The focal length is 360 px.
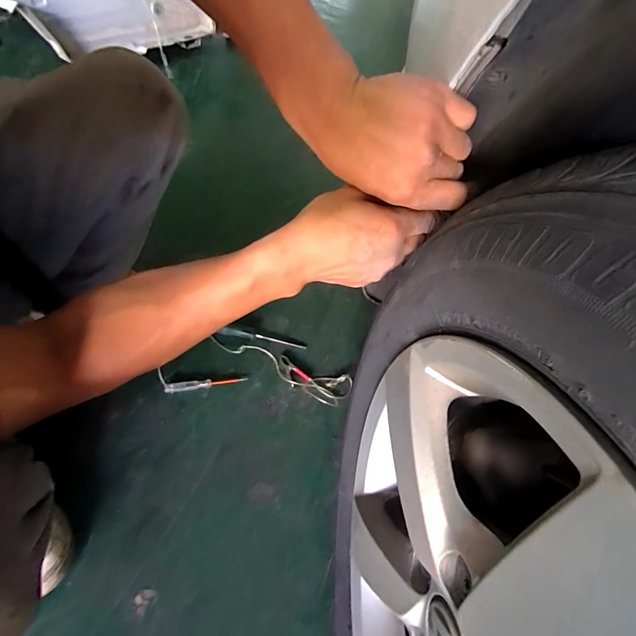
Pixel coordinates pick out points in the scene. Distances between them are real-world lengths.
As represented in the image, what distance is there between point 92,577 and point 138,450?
0.163 meters

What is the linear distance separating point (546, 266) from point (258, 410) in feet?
1.807

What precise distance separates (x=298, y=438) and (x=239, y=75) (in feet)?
4.335

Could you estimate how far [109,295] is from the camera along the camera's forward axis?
30.3 centimetres

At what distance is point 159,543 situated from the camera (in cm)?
49.2

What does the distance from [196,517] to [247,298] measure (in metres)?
0.392

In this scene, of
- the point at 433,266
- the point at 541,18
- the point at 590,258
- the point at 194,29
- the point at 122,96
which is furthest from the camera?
the point at 194,29

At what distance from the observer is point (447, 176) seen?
267 millimetres

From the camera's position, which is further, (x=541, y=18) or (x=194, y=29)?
(x=194, y=29)

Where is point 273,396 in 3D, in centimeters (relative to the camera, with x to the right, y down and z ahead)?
(-8.0, 14.0, 64.2)

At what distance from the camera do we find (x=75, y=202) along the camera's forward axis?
408 millimetres

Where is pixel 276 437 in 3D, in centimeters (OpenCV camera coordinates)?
(-7.1, 20.3, 60.7)

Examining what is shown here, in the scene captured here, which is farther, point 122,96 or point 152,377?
point 152,377

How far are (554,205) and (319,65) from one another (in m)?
0.178

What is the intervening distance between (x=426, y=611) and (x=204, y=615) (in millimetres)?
334

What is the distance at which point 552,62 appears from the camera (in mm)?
216

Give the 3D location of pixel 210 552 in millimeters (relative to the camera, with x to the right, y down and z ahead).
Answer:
(-147, 321, 492)

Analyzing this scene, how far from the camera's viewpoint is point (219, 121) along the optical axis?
129.8 cm

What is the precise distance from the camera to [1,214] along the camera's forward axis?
1.230 ft

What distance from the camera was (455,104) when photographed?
0.240 m

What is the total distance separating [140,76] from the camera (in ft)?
1.206

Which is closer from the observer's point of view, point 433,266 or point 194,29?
point 433,266

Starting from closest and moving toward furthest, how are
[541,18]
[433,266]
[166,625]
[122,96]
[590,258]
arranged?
1. [590,258]
2. [541,18]
3. [433,266]
4. [122,96]
5. [166,625]
